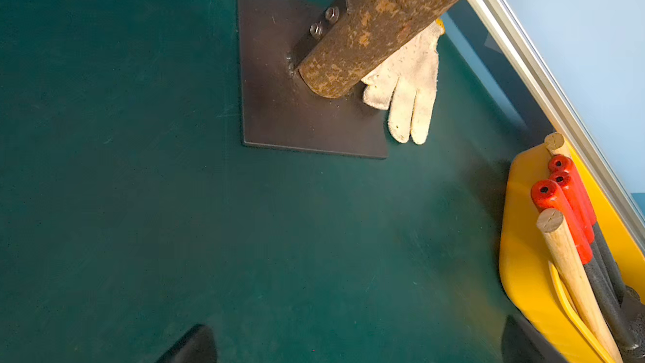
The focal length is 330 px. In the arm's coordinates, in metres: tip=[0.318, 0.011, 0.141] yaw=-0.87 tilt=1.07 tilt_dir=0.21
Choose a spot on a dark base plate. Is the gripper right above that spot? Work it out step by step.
Dark base plate: at (294, 106)
Where the gripper would land: (210, 312)
Error right in the image ≈ 0.040 m
Error up in the image ≈ 0.136 m
Image right, in the arm's axes = (cos(yaw), sin(yaw)) = (cos(-0.87), sin(-0.87)) = (0.645, -0.764)
Image up, in the arm's axes = (-sin(yaw), cos(yaw)) = (0.764, 0.645)
Move = error right · image right + error up · image up = 0.040 · (0.645, -0.764) + 0.136 · (0.764, 0.645) = (0.130, 0.057) m
Target = tip + move = (0.318, 0.011) + (0.130, 0.057) = (0.448, 0.068) m
Distance to move = √(0.130² + 0.057²) = 0.142 m
Lined up (within 0.02 m)? 0.142 ≥ 0.02, so no
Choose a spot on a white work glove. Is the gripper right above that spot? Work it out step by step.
White work glove: at (410, 86)
Where the gripper would land: (210, 312)
Error right in the image ≈ 0.179 m
Error up in the image ≈ 0.206 m
Image right, in the arm's axes = (cos(yaw), sin(yaw)) = (cos(-0.87), sin(-0.87)) = (0.645, -0.764)
Image up, in the arm's axes = (-sin(yaw), cos(yaw)) = (0.764, 0.645)
Move = error right · image right + error up · image up = 0.179 · (0.645, -0.764) + 0.206 · (0.764, 0.645) = (0.273, -0.004) m
Target = tip + move = (0.318, 0.011) + (0.273, -0.004) = (0.591, 0.007) m
Distance to move = √(0.273² + (-0.004)²) = 0.273 m
Lined up (within 0.02 m)? 0.273 ≥ 0.02, so no
